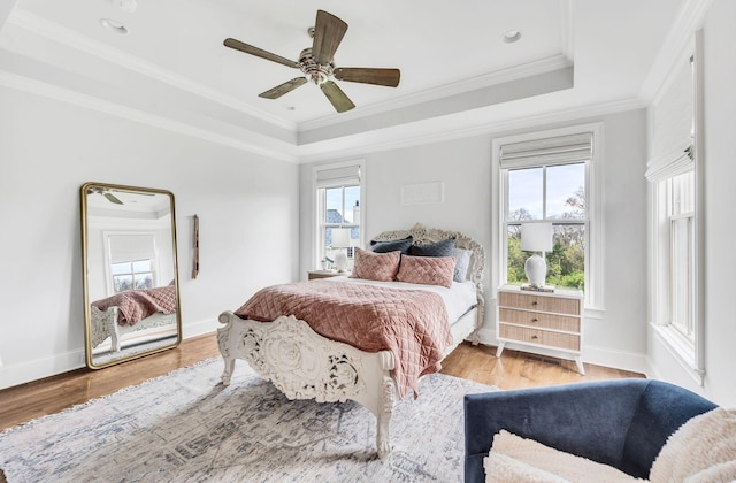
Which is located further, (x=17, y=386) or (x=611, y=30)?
(x=17, y=386)

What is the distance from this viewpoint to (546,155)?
3279mm

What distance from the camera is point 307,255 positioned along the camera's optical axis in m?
5.15

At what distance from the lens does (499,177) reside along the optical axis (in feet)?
11.6

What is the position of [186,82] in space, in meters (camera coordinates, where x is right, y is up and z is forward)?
(-1.80, 1.58, 3.20)

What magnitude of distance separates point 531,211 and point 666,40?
1.69 m

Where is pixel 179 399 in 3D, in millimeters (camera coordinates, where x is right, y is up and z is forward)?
(-1375, -1157, 2355)

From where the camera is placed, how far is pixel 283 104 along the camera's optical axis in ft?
12.4

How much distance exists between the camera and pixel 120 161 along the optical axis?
10.5 feet

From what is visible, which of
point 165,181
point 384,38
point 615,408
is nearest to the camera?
point 615,408

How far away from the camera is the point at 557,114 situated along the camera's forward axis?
3258 millimetres

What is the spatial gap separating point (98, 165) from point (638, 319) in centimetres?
522

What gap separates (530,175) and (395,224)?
66.3 inches

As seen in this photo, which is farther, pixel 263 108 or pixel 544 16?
pixel 263 108

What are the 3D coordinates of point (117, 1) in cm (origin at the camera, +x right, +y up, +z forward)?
(-164, 157, 211)

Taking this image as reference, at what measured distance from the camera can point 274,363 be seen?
2.20 metres

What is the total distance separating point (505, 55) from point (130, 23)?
2933 mm

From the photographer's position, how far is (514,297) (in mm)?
3088

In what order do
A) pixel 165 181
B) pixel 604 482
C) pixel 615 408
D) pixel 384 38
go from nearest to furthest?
pixel 604 482, pixel 615 408, pixel 384 38, pixel 165 181

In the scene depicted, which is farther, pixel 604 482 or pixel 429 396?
pixel 429 396

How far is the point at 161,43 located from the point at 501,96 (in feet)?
9.75

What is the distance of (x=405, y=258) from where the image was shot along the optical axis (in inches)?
133

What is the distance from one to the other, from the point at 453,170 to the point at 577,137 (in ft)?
4.12
